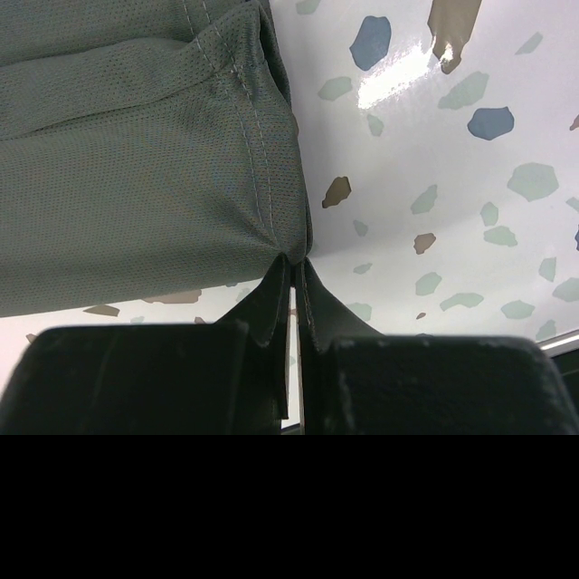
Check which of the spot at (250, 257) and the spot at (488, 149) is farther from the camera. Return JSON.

{"answer": "spot at (250, 257)"}

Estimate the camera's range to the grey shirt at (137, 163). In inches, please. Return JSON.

{"answer_in": 5.3}

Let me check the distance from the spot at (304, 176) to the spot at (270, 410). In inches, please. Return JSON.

{"answer_in": 3.6}

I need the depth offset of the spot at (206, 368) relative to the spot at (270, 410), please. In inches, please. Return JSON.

{"answer_in": -1.2}

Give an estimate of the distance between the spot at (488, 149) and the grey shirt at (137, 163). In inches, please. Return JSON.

{"answer_in": 5.2}

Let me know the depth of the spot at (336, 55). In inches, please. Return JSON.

{"answer_in": 4.5}

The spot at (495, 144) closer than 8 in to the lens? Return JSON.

{"answer": true}

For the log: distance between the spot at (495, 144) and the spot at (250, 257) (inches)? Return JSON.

{"answer_in": 4.1}

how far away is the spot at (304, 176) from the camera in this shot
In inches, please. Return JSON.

{"answer_in": 5.4}

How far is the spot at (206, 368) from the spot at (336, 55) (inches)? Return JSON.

{"answer_in": 4.3}

